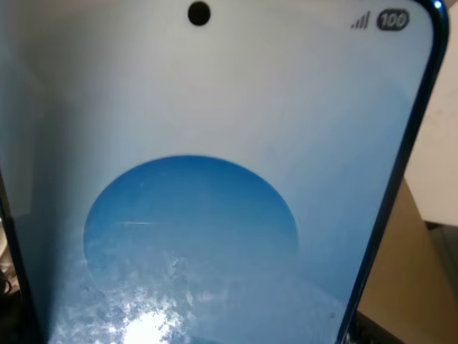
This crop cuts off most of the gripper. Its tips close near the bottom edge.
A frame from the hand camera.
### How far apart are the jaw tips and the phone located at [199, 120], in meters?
0.058 meters

